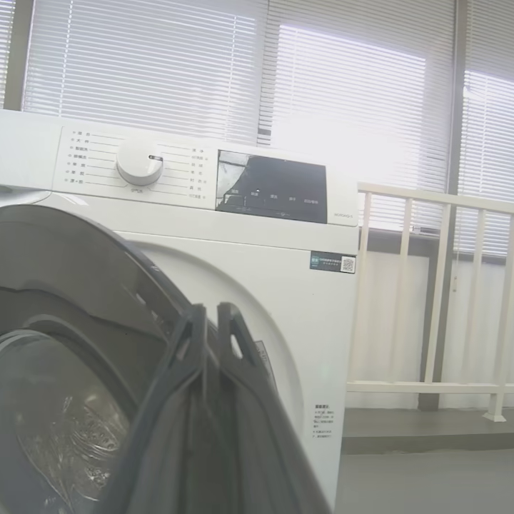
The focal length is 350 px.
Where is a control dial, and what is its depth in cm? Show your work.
Position in the image: (140, 163)
Edges: (116, 162), (162, 162)
Span in the image = 162 − 116 = 46 px
Actual span ≈ 5.2 cm
Distance from the camera = focal length × actual span / span in the image = 350 × 5.2 / 46 = 39.6 cm
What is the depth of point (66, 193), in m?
0.40
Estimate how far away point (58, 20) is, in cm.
124.1
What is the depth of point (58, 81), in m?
1.26
